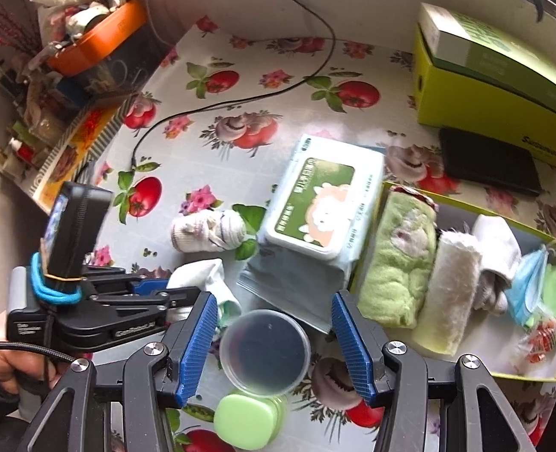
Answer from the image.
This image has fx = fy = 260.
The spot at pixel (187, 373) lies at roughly 71 millimetres from the camera.
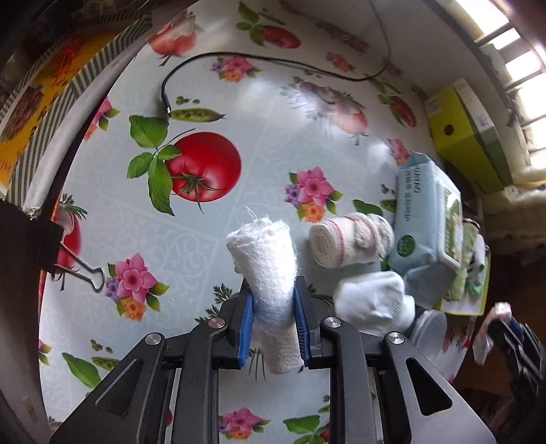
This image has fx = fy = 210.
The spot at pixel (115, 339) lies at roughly 129 millimetres from the camera.
